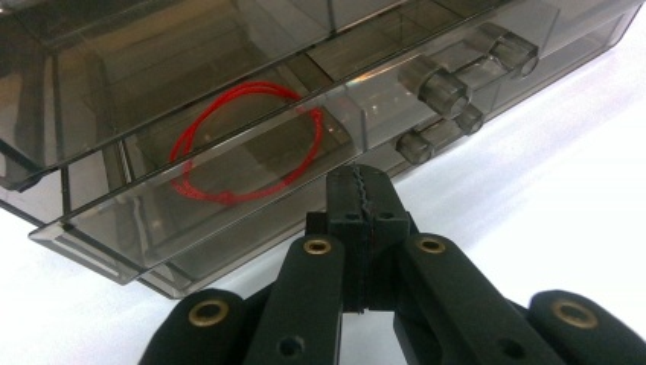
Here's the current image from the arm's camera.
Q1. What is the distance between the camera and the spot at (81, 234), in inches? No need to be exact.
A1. 3 in

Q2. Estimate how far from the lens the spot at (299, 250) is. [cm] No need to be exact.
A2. 7 cm

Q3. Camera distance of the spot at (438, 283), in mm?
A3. 61 mm

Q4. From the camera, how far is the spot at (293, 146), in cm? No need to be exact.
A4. 10 cm

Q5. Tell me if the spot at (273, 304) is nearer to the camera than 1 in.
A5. no

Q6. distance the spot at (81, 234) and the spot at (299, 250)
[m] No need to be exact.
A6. 0.06 m

